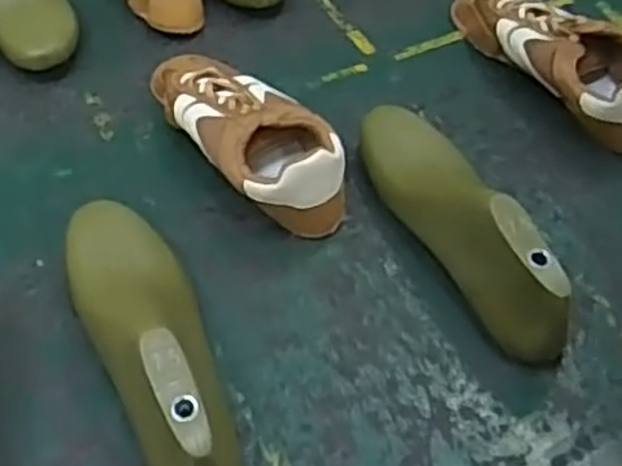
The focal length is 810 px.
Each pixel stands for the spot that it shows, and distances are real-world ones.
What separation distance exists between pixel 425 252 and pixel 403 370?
102mm

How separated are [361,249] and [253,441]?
0.18 meters

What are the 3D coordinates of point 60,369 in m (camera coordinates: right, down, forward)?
(-0.178, 0.096, 0.576)

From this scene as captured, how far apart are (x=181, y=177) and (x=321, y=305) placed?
17.3 cm

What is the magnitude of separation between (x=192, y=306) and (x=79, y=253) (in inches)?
3.77

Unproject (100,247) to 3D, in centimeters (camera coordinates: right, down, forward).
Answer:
(-15.6, 1.0, 59.1)

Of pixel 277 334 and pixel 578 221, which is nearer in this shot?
pixel 277 334

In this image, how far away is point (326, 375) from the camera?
0.59m

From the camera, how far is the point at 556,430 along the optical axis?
57.1cm

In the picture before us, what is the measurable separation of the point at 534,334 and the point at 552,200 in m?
0.17

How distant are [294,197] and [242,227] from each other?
64 millimetres

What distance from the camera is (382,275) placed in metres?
0.64

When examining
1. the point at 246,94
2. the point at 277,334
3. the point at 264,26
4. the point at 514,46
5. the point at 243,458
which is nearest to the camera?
the point at 243,458

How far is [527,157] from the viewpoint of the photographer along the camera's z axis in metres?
0.72

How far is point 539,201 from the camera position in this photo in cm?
69.4

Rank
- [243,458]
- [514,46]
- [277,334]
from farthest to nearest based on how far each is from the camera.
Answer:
[514,46] → [277,334] → [243,458]

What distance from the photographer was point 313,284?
0.64 metres

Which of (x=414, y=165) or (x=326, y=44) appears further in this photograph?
(x=326, y=44)

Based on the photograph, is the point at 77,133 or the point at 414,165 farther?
the point at 77,133

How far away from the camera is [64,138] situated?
0.71 meters

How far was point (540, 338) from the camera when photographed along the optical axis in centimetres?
56.9

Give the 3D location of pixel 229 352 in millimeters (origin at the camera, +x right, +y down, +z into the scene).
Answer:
(-60, 85, 594)

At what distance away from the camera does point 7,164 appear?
69.1 cm
